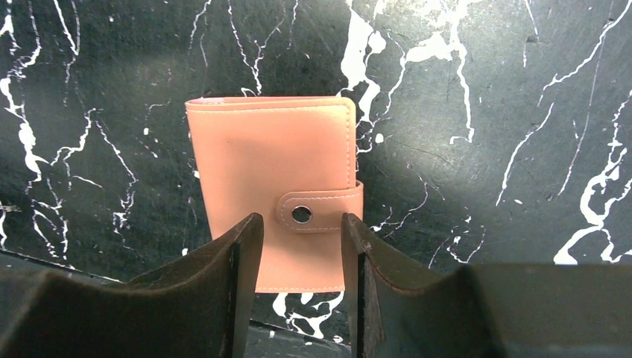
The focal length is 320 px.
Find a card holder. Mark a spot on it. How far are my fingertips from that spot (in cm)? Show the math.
Where the fingertips would meet: at (299, 220), depth ≈ 14.9 cm
Card holder: at (275, 142), depth ≈ 14.3 cm
Ahead = object depth − fingertip depth = 14.3 − 14.9 = -0.6 cm
Right of the fingertips ≈ -1.0 cm
Down from the fingertips ≈ -3.5 cm
Distance = √(ahead² + right² + down²) = √((-0.6)² + (-1.0)² + (-3.5)²) = 3.7 cm
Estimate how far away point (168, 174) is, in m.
0.178
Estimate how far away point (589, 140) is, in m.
0.149
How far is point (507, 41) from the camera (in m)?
0.135
